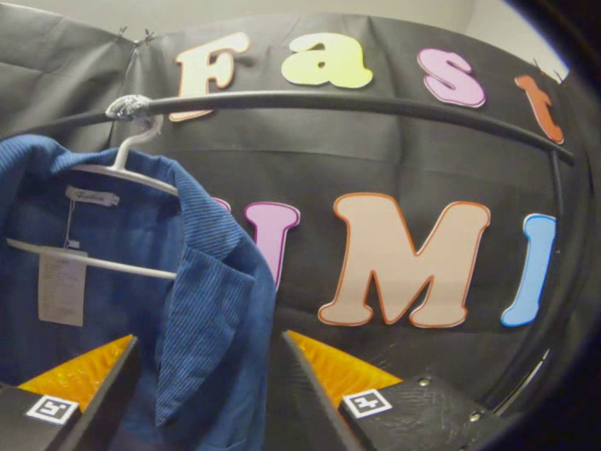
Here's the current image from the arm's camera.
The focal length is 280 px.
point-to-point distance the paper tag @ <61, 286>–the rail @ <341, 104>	12 inches
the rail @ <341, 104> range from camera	8 inches
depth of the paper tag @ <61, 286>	7 inches
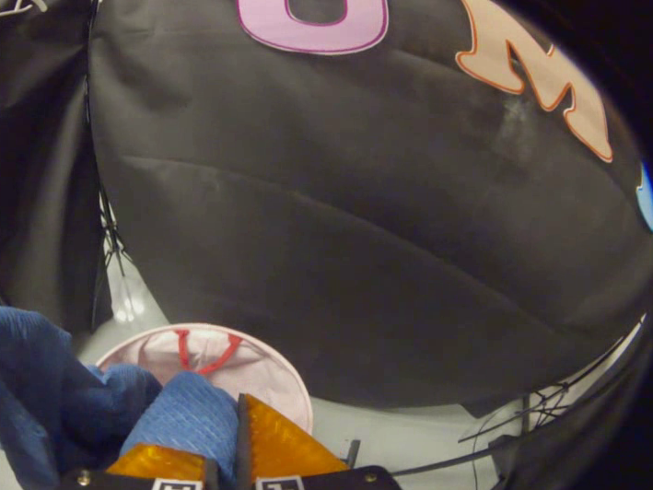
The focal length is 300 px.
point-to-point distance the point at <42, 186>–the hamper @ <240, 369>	25 inches
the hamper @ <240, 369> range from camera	19 inches
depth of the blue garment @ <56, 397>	3 inches
